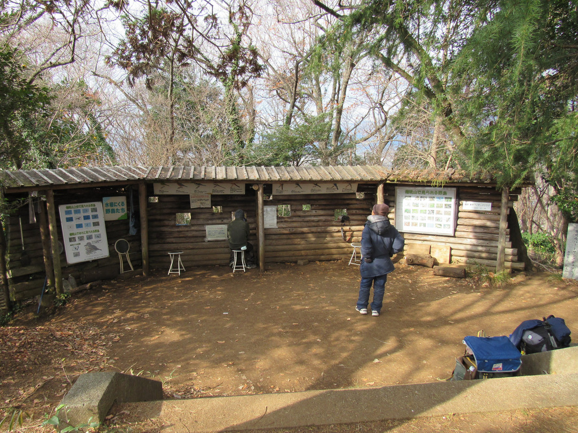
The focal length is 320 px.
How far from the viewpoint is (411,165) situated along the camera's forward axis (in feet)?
40.7

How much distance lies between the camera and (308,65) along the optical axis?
7133 millimetres

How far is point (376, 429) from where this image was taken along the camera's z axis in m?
2.29

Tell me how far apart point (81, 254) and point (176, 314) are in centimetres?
303

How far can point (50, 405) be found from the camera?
8.98ft

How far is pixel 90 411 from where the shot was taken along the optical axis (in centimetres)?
210

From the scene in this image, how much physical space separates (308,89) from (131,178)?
16239 millimetres

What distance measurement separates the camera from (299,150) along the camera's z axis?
17047 millimetres

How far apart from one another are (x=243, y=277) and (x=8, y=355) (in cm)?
513

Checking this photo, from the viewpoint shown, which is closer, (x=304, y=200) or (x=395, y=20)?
(x=395, y=20)

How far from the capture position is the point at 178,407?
2.36 metres

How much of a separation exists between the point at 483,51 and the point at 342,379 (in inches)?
194

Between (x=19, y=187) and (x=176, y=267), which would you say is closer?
(x=19, y=187)

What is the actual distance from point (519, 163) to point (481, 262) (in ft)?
11.1

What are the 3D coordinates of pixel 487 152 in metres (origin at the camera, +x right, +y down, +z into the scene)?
(3.58, -1.15, 5.87)

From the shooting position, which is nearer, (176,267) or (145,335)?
(145,335)

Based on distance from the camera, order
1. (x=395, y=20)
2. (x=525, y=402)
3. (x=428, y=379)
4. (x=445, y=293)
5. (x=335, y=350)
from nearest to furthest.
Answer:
1. (x=525, y=402)
2. (x=428, y=379)
3. (x=335, y=350)
4. (x=395, y=20)
5. (x=445, y=293)

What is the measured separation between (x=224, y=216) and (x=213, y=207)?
1.36 feet

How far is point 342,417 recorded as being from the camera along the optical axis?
7.65 ft

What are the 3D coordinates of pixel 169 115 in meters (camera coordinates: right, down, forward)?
(-5.80, -4.90, 15.70)

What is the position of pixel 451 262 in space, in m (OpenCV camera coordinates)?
(4.56, 1.29, 9.10)

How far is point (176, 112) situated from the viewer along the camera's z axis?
16.3 metres

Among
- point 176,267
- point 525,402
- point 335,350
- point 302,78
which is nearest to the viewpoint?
point 525,402
